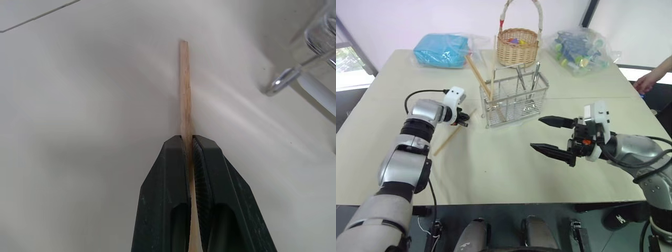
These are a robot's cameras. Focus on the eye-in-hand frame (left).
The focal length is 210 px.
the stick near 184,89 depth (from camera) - 10.5 centimeters
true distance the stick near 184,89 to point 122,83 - 3.1 centimeters
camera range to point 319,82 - 10.2 centimeters
